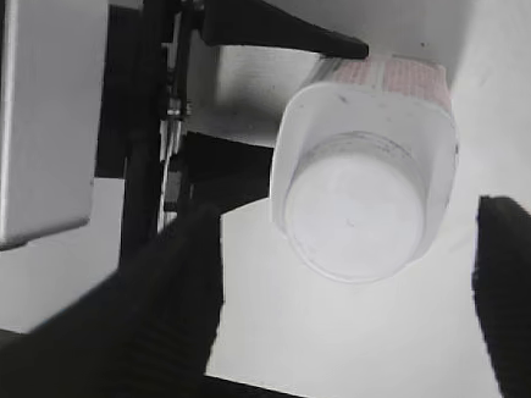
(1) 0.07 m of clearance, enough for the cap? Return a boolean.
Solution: true
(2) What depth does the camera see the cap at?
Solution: 0.161 m
